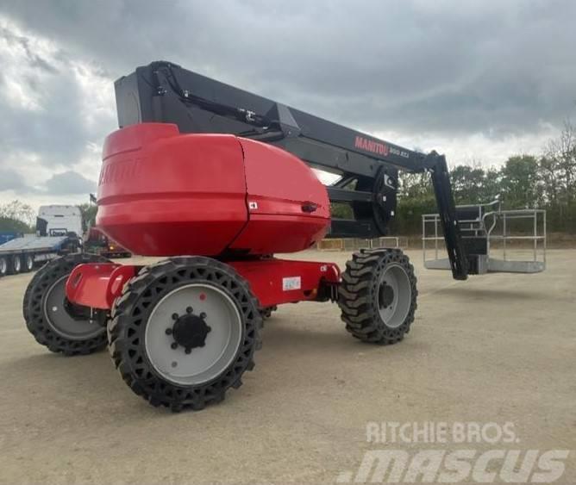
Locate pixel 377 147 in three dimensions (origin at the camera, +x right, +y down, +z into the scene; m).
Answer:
(1.24, -1.31, 7.17)

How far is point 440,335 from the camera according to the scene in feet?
20.8

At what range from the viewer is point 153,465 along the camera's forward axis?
294 cm

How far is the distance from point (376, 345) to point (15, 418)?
365 centimetres

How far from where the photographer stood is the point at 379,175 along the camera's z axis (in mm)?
7172

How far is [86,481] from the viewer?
9.08ft

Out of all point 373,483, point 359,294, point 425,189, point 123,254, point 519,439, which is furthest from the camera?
point 425,189

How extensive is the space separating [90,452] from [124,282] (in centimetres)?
147

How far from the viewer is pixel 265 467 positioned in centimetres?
289

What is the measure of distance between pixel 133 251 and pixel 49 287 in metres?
1.33

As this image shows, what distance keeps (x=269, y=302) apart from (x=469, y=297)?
593cm

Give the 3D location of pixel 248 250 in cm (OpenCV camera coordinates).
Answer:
(-38, 8, 504)

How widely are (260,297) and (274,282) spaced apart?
0.82 ft

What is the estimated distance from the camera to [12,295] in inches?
513

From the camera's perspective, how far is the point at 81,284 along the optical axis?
4895mm

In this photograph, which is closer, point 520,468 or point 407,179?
point 520,468

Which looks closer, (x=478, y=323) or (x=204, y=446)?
(x=204, y=446)

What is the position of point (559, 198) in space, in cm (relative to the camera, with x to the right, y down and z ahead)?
(1816, -294, 3462)

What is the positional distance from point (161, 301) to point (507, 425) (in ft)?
8.27

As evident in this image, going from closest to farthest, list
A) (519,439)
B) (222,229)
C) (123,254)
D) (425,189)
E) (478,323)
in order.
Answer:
(519,439) < (222,229) < (478,323) < (123,254) < (425,189)

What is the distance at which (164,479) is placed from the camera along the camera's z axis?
278 cm

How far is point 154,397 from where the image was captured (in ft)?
12.0

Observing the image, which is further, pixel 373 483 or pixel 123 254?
pixel 123 254
